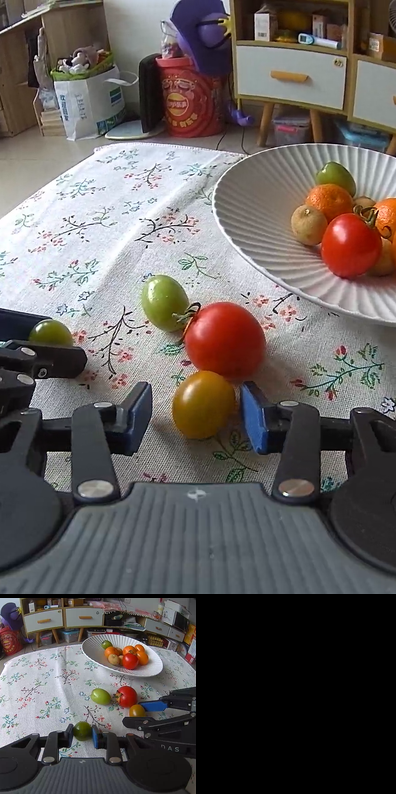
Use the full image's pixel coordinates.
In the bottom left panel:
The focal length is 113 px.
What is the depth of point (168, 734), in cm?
7.9
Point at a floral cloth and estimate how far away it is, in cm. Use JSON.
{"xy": [40, 682], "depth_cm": 22.5}
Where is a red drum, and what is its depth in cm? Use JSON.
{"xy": [10, 641], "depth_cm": 85.2}
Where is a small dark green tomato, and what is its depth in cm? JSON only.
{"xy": [82, 733], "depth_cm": 13.3}
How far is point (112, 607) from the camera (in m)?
0.76
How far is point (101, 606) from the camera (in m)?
0.75
